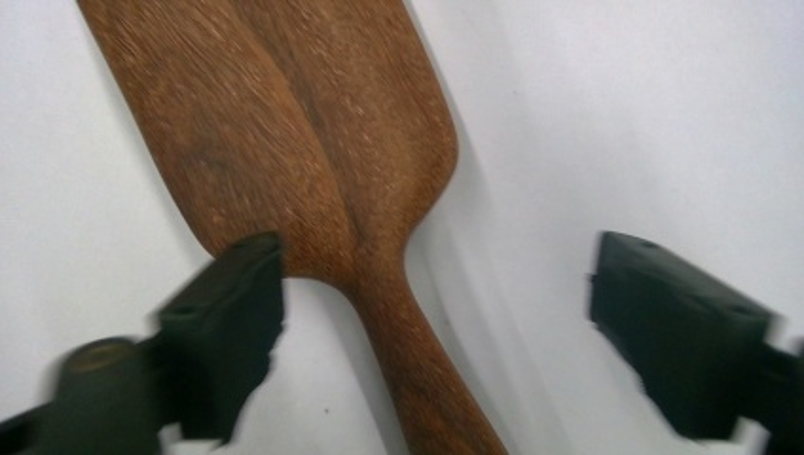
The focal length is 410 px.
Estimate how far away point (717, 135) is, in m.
0.155
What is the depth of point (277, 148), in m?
0.095
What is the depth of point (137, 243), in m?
0.144
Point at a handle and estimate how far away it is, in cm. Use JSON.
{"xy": [442, 419], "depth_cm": 11.4}
